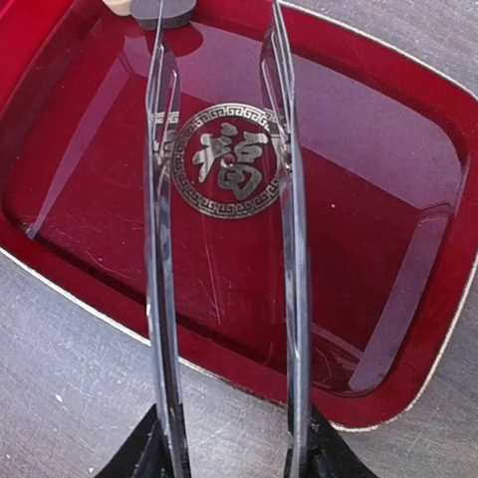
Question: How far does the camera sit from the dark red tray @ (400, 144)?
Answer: 14.5 cm

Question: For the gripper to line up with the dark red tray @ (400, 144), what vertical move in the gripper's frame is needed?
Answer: 6.9 cm up

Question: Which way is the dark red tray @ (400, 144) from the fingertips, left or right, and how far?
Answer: 8.1 cm to the right

